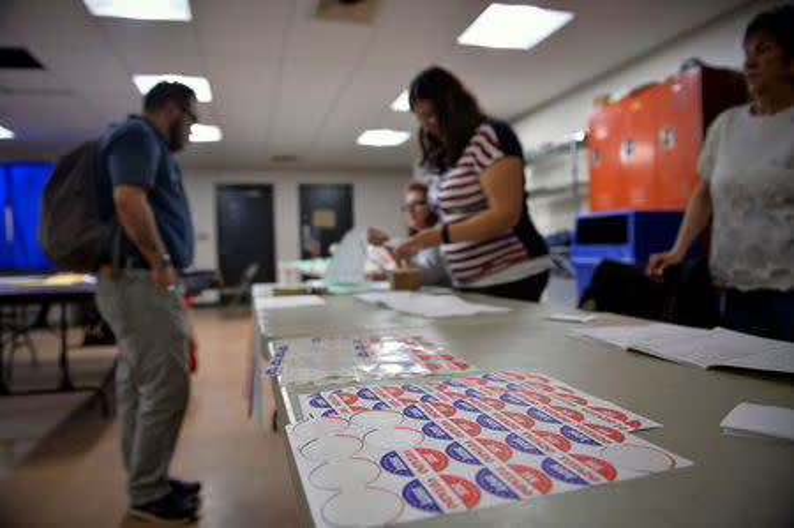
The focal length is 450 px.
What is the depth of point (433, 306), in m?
1.104
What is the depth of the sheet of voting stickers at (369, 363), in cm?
58.5
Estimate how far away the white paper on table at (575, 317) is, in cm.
87.0
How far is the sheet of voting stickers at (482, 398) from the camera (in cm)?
41.7
